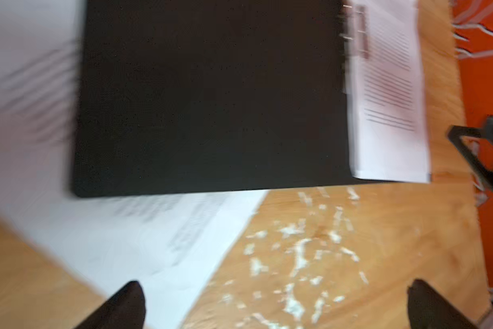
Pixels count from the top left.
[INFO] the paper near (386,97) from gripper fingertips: 35.9 centimetres
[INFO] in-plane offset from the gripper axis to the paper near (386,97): right by 16.9 centimetres, down by 3.7 centimetres
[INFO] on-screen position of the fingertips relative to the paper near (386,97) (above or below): below
